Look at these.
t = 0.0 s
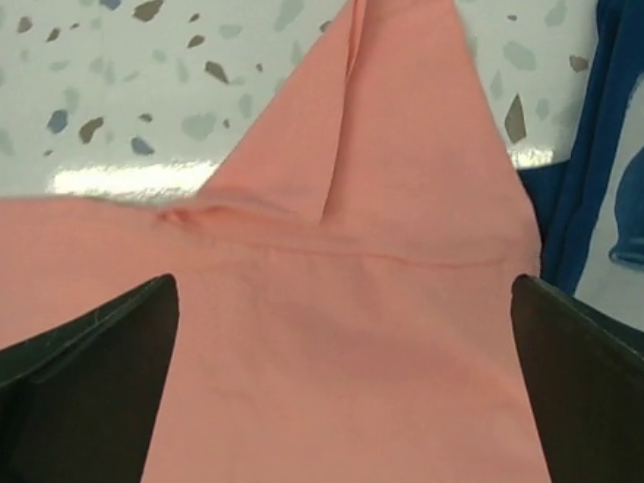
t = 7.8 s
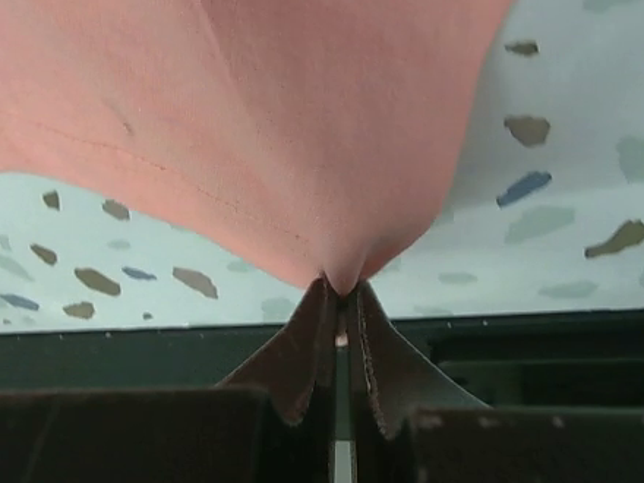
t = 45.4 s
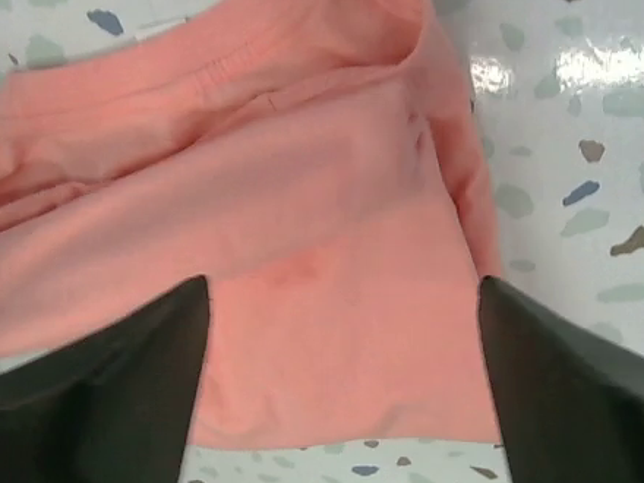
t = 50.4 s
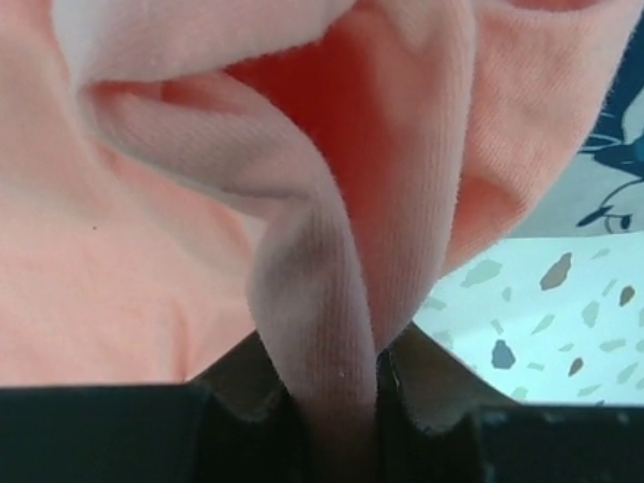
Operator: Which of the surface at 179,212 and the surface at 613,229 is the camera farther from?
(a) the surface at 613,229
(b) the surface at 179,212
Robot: a
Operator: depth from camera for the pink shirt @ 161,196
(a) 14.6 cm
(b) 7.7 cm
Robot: a
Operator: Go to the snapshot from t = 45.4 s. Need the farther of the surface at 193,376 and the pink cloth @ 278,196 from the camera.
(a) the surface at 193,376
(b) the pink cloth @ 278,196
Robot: b
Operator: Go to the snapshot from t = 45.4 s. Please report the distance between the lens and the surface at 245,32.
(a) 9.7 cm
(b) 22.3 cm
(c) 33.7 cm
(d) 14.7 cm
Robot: b
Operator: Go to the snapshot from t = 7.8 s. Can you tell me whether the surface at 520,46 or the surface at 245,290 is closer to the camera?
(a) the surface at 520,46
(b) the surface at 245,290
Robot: a
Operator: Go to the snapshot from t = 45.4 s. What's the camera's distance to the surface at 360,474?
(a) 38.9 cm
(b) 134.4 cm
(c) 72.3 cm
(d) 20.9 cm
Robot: a
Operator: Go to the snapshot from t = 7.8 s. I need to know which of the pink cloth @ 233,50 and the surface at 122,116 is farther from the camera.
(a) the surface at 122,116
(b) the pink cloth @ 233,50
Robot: a
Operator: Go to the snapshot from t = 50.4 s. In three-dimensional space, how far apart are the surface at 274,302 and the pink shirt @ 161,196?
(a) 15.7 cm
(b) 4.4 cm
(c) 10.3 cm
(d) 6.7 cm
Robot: d
